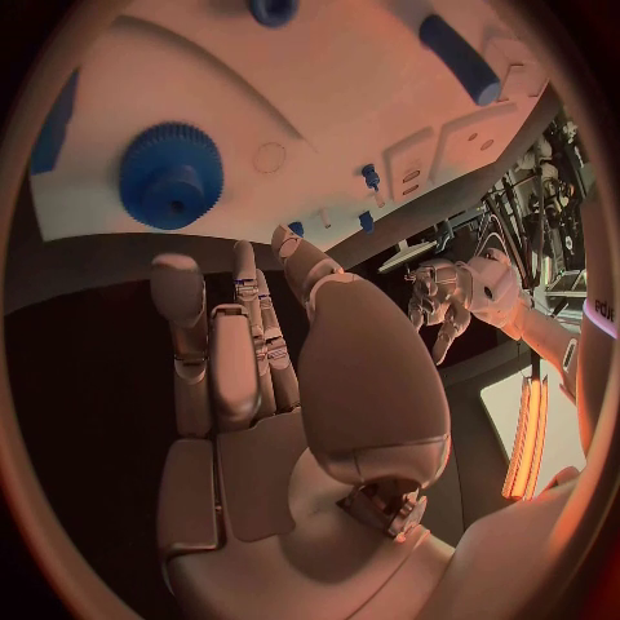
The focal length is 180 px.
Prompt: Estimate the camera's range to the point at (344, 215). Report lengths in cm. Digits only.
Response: 22.5

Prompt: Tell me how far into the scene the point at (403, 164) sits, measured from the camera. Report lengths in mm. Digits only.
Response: 135

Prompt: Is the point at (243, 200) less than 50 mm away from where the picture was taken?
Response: no

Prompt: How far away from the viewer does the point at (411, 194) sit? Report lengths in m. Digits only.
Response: 0.210

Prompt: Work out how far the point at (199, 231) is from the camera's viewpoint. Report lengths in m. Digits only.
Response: 0.131

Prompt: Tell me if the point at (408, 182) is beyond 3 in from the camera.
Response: yes

